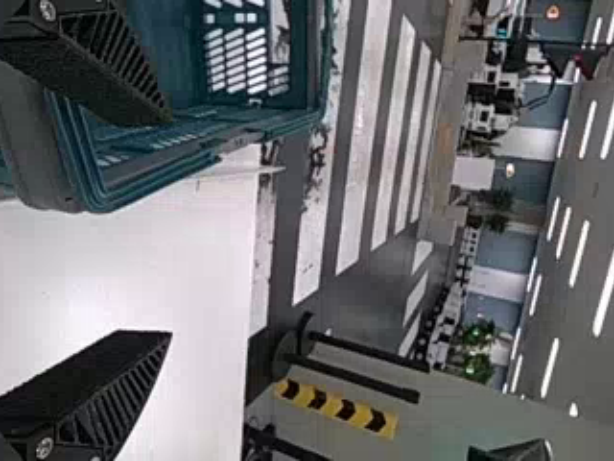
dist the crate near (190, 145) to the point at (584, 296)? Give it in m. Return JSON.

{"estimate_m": 7.71}

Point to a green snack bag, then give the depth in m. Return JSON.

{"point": null, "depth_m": null}

